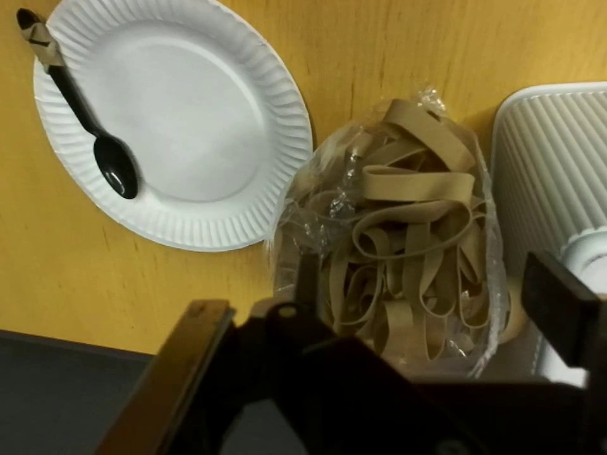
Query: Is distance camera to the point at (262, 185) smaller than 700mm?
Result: yes
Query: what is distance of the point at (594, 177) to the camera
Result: Estimated at 20.2cm.
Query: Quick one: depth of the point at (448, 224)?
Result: Roughly 20.0cm.
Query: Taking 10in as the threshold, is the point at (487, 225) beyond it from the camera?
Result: no
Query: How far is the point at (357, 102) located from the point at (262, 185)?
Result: They're about 10.6cm apart.
